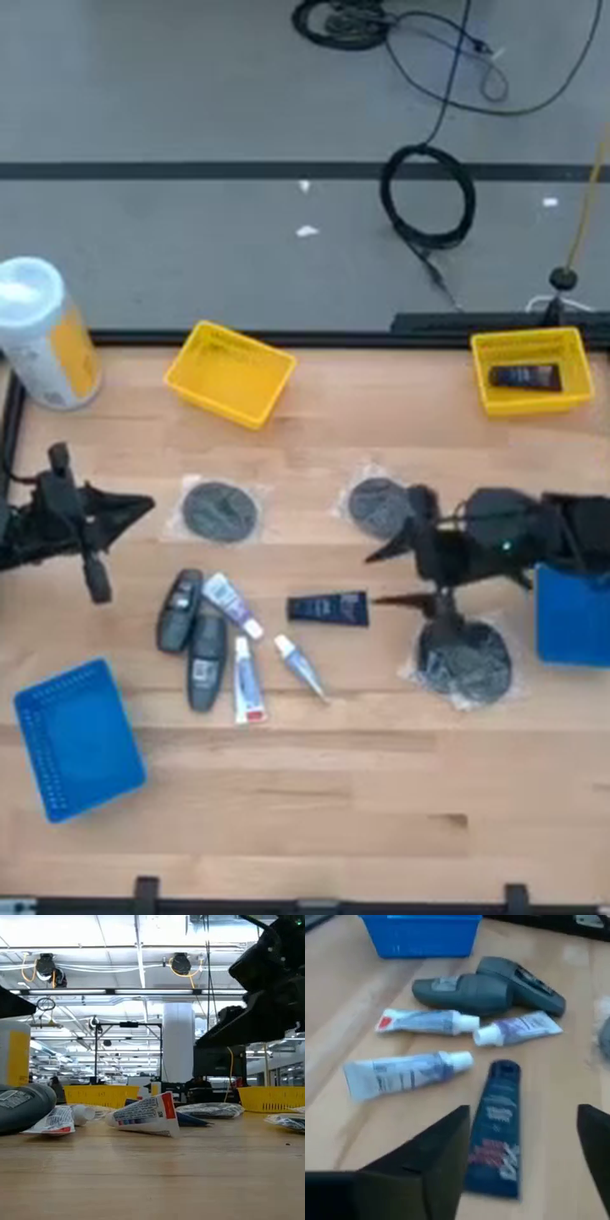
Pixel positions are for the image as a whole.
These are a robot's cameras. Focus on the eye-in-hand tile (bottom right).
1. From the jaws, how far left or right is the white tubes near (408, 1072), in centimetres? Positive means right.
-8.0
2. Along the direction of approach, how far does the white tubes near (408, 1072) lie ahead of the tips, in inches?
4.2
